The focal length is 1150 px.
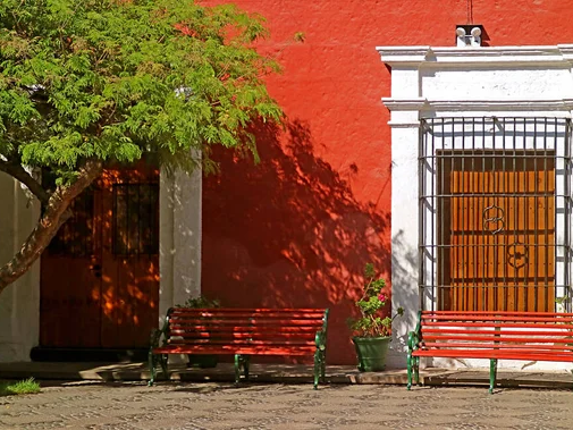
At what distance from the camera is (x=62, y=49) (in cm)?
1002

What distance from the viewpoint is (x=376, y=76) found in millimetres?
12359

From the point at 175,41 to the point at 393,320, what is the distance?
151 inches

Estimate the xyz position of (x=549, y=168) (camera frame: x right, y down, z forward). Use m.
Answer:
(2.78, -0.49, 12.11)

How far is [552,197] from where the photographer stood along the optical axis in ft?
39.6

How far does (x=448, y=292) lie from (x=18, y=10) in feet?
17.5

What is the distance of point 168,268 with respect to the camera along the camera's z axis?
12.6m

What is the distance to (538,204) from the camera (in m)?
12.1

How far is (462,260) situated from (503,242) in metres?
0.47

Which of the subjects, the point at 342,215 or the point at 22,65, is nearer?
the point at 22,65

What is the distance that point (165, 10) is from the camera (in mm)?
10702

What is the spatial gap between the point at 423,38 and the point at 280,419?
495 centimetres

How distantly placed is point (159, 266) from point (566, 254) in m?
4.42

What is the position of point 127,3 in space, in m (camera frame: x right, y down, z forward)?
(-1.46, -1.94, 10.59)

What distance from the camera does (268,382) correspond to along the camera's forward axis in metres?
11.5

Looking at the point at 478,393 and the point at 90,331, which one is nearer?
the point at 478,393

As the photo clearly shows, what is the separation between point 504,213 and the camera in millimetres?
12147

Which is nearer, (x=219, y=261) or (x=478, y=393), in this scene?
(x=478, y=393)

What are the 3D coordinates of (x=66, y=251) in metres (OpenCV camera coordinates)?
(-2.53, 0.42, 13.30)

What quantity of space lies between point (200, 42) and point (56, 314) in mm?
4305

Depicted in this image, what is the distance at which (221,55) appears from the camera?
34.8ft
